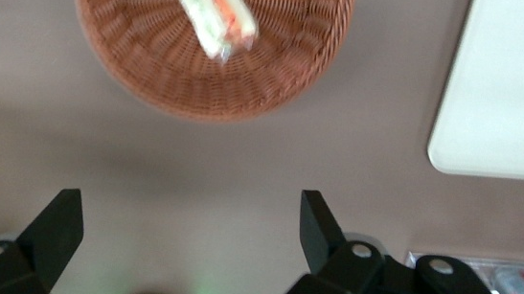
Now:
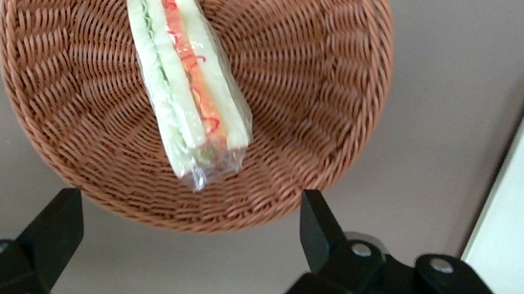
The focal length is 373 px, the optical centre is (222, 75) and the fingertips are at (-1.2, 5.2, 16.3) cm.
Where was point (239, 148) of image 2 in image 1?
[250, 35]
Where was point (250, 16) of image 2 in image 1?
out of view
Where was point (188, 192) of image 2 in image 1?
[218, 91]
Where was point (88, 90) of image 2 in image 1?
[137, 25]
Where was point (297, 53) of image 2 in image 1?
out of view
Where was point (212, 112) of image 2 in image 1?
[229, 13]
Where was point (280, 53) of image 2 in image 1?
out of view
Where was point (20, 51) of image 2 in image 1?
out of view
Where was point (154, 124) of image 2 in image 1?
[187, 46]
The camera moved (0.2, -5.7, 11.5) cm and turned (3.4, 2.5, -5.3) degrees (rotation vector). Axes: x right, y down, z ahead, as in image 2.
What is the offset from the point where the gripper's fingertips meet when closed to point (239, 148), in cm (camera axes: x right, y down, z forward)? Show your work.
In image 1: (250, 35)
Lens distortion: small
With the camera's turn undone = (250, 35) rotated by (-3.4, -2.5, 5.3) degrees = (236, 59)
Parallax in y = 59 - 148 = -89 px
Pixels from centre = 59 - 75 = -16 px
Depth = (focal length * move down - pixels from centre * move ahead) / parallax = (373 * (-5.7) - (-16) * 11.5) / (-89) = (-2126.1 - (-184)) / (-89) = -1942.1 / (-89) = 21.8 cm
Right of the camera = (x - centre x) * depth / focal length = (239 - 222) * 21.8 / 373 = 1.0 cm
Down from the camera = (y - centre y) * depth / focal length = (148 - 75) * 21.8 / 373 = 4.3 cm
Offset = (right, down, depth) - fingertips = (1.0, 4.3, 21.8) - (-1.2, 5.2, 16.3) = (2.2, -0.9, 5.5) cm
Between the fingers? no
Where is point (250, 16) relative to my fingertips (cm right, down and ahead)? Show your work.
In image 1: out of view, so can't triangulate
Depth by eye ~ 30.1 cm
Right of the camera = (x - centre x) * depth / focal length = (250 - 222) * 30.1 / 373 = 2.3 cm
Down from the camera = (y - centre y) * depth / focal length = (16 - 75) * 30.1 / 373 = -4.8 cm
Offset = (right, down, depth) - fingertips = (2.3, -4.8, 30.1) - (-1.2, 5.2, 16.3) = (3.5, -10.0, 13.8) cm
Between the fingers? no
